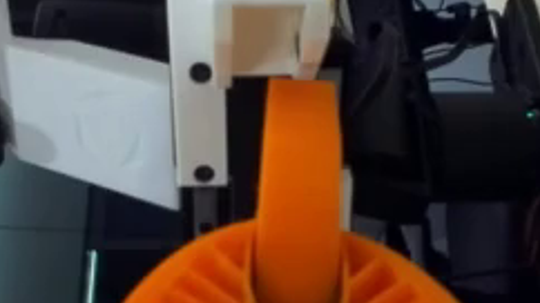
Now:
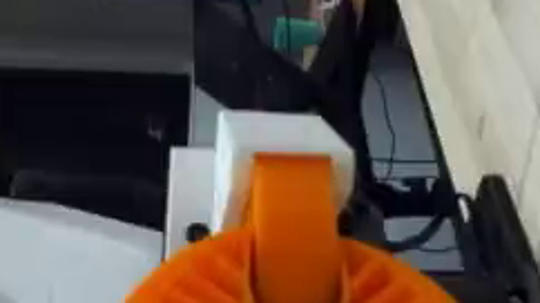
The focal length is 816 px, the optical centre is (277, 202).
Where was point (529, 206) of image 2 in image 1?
out of view
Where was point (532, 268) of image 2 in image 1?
out of view
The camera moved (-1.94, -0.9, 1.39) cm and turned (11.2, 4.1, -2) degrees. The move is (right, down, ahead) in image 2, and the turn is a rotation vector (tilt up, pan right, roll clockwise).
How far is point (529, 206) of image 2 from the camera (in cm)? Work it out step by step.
In image 1: out of view, so can't triangulate
Estimated depth ≈ 46.3 cm
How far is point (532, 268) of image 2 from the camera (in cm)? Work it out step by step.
In image 1: out of view, so can't triangulate
Estimated depth ≈ 44.5 cm
